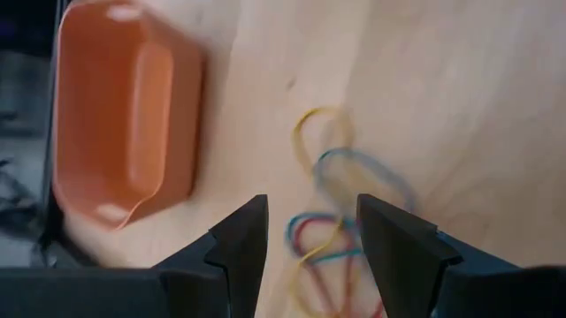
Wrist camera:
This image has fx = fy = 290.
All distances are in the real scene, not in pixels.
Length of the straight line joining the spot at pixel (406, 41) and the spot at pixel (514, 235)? Roughly 10.8 centimeters.
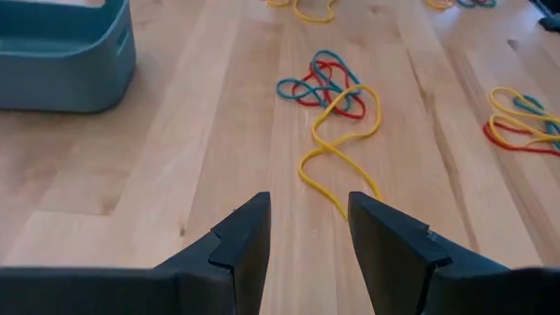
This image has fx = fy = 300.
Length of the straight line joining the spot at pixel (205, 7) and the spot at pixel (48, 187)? Roughly 25.2 centimeters.
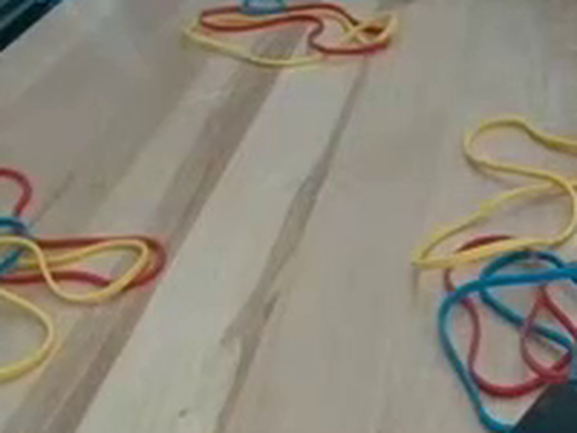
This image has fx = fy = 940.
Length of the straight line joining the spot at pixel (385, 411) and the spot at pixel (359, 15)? Roughly 33.2 centimeters.
